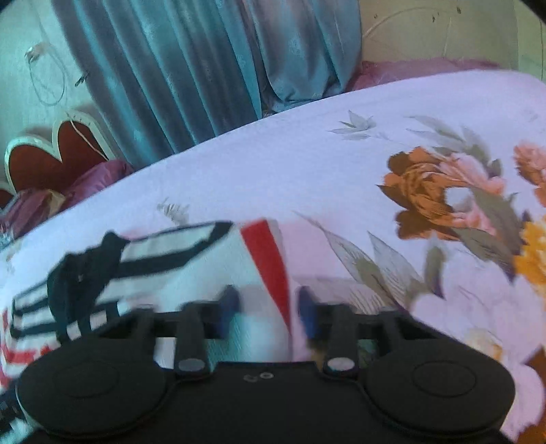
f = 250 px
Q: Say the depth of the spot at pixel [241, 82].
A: Roughly 113.0 cm from the viewpoint.
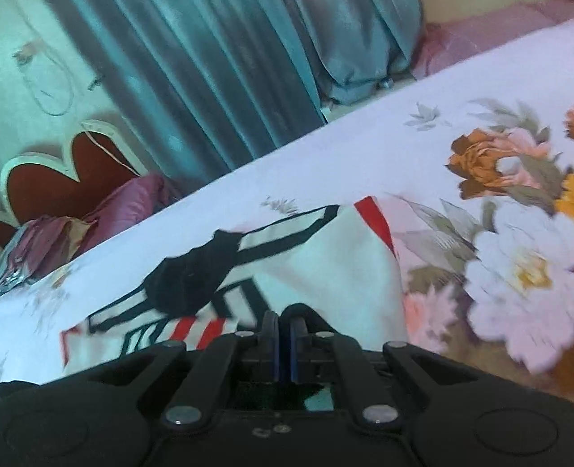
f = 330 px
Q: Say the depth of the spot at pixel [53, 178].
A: Roughly 152.8 cm from the viewpoint.
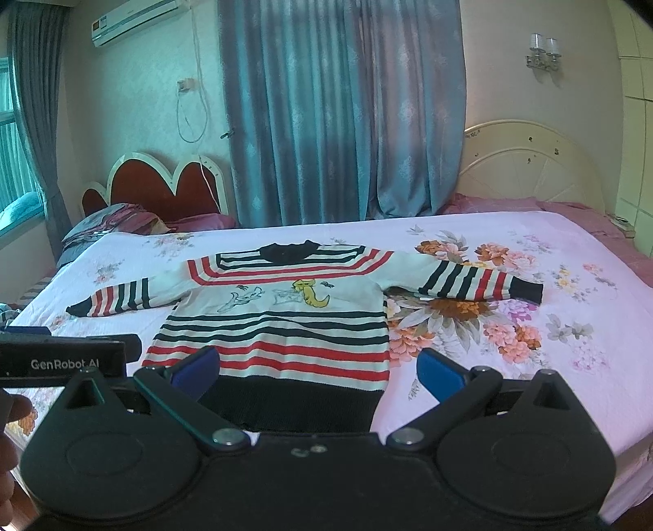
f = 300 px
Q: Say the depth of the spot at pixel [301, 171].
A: Roughly 179.7 cm from the viewpoint.
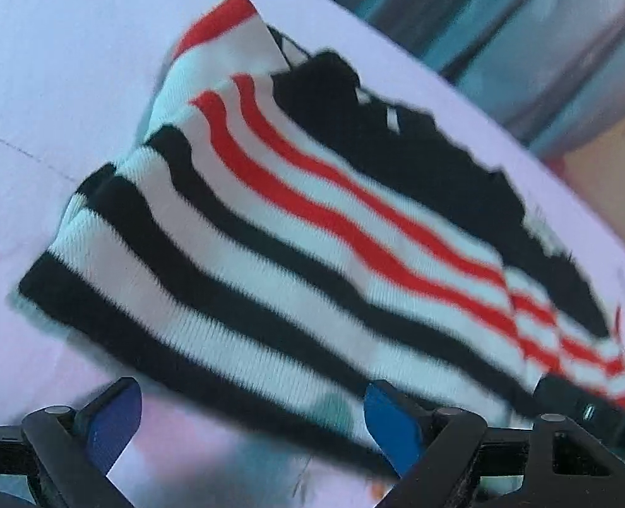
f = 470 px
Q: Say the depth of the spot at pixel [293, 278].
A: Roughly 18.1 cm from the viewpoint.
